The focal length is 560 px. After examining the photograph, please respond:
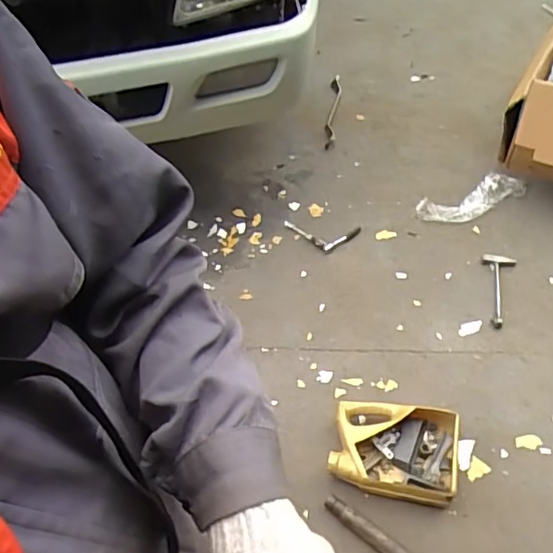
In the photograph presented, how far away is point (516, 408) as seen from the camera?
1391 millimetres

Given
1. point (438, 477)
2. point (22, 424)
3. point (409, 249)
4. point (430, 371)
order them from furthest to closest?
point (409, 249), point (430, 371), point (438, 477), point (22, 424)

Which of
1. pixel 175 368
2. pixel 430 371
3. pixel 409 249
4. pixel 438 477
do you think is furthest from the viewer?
pixel 409 249

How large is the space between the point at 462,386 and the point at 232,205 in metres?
0.92

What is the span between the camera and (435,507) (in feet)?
4.19

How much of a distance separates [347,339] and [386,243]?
0.36 m

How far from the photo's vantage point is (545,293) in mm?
1571

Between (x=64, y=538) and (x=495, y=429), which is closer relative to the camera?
(x=64, y=538)

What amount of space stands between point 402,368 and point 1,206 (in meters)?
1.36

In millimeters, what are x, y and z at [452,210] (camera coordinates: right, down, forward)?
(564, -210, 1801)

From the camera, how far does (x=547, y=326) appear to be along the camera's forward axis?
5.003 ft

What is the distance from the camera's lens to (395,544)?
1.21 m

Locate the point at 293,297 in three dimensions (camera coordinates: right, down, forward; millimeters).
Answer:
(48, 60, 1648)

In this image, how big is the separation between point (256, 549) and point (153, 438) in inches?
3.72

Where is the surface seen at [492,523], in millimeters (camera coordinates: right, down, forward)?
(482, 552, 1257)

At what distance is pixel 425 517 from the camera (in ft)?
4.26

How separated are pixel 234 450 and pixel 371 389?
3.868 feet

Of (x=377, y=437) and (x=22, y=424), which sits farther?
(x=377, y=437)

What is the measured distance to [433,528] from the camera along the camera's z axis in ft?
4.21

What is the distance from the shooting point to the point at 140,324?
1.260 ft

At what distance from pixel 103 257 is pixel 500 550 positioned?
122.3 centimetres

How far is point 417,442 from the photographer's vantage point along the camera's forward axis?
1.34 meters

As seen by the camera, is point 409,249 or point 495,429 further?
point 409,249
